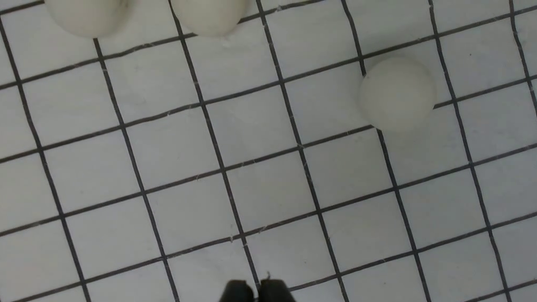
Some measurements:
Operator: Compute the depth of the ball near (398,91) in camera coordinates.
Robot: 25.1 cm
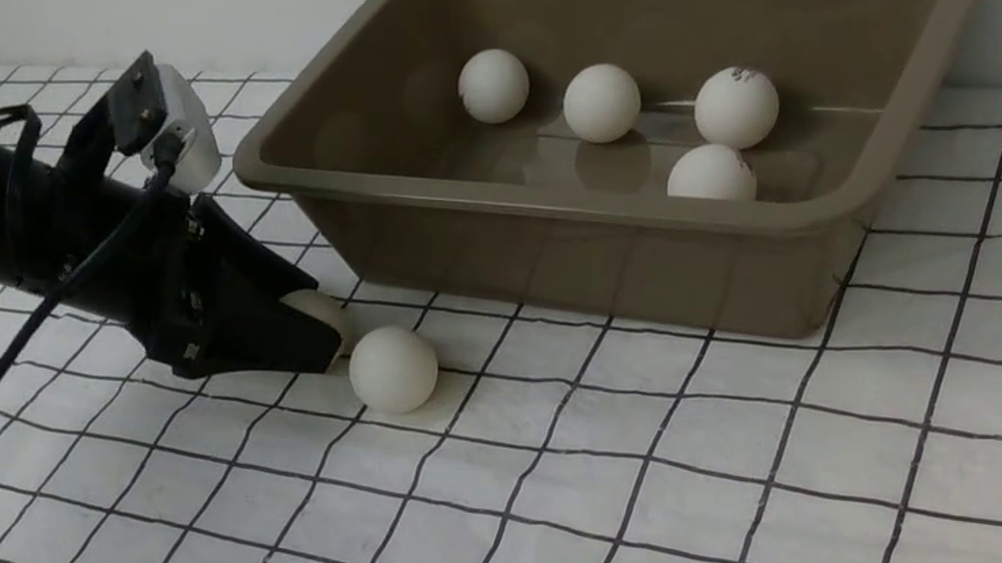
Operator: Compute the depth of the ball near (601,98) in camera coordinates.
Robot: 66.9 cm
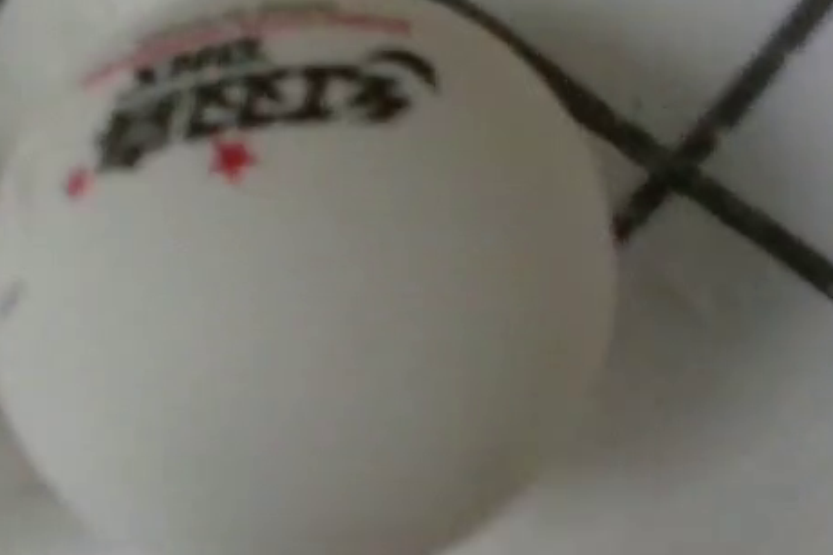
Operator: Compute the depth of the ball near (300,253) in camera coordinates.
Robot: 8.9 cm
